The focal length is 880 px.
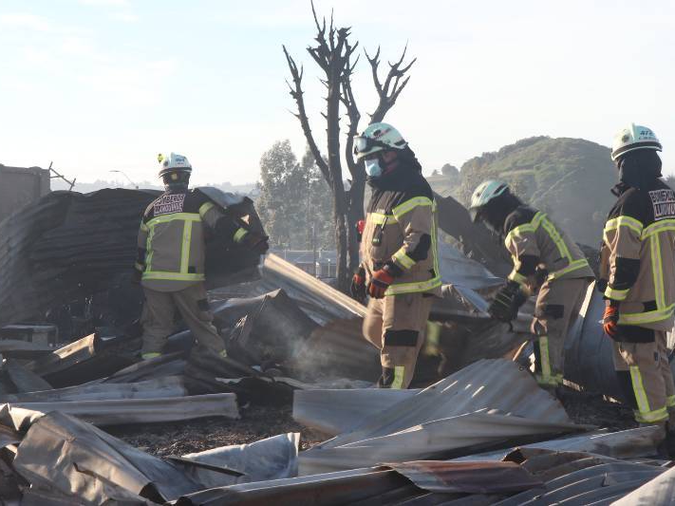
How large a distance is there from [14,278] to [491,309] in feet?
15.3

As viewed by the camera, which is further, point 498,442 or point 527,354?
point 527,354

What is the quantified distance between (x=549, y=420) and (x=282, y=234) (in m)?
46.0

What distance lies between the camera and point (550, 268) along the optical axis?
6.59m

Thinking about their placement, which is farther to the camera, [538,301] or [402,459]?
[538,301]

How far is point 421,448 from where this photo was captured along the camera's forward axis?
4.16 metres

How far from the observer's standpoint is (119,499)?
3156mm

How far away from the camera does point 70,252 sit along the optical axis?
343 inches

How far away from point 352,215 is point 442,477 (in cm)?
1275

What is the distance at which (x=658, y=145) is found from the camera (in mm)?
5215

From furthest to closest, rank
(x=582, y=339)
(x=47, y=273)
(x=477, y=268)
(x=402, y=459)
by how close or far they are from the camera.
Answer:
(x=477, y=268), (x=47, y=273), (x=582, y=339), (x=402, y=459)

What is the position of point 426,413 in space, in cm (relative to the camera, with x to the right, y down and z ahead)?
(50, 90, 497)

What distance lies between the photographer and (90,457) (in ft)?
11.0

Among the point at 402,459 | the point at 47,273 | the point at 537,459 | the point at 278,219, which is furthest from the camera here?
the point at 278,219

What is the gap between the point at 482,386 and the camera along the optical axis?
528 centimetres

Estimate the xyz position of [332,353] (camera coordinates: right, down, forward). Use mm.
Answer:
(-40, 843, 7403)

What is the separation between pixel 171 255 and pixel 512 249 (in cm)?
270

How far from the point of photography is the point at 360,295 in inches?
258

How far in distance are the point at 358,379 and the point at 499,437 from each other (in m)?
2.96

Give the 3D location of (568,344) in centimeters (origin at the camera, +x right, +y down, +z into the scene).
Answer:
(186, 73, 708)

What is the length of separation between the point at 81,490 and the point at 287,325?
5242 millimetres

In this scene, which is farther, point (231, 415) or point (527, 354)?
point (527, 354)

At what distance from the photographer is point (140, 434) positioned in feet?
18.0
